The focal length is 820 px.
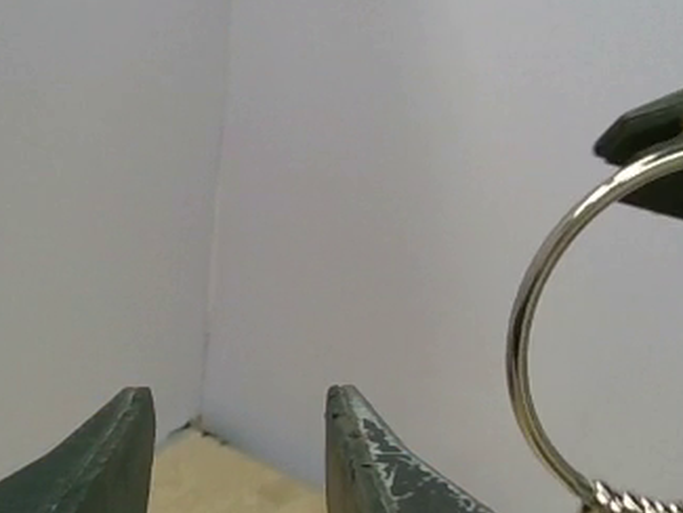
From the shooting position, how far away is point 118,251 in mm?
863

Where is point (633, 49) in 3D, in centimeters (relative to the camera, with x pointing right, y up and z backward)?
(24.4, 17.4, -70.6)

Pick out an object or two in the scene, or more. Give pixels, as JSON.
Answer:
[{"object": "keyring", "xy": [518, 356]}]

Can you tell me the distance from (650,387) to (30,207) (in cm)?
59.0

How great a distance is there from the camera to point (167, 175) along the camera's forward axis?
0.896m

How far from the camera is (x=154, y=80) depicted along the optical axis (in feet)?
2.772

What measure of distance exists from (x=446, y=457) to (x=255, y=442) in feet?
0.869

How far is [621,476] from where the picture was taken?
0.775 meters

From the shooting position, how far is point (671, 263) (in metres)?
0.720

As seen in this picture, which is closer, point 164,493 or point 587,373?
point 587,373

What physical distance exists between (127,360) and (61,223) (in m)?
0.200

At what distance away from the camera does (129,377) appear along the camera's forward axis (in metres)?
0.926

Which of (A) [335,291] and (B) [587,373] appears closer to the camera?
(B) [587,373]

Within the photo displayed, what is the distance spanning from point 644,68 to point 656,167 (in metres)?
0.577

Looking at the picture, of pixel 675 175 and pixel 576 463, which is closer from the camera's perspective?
pixel 675 175

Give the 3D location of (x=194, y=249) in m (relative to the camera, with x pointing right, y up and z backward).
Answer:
(-0.177, 0.009, -0.968)

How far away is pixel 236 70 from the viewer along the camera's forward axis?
3.066 feet

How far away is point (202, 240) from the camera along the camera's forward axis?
38.60 inches
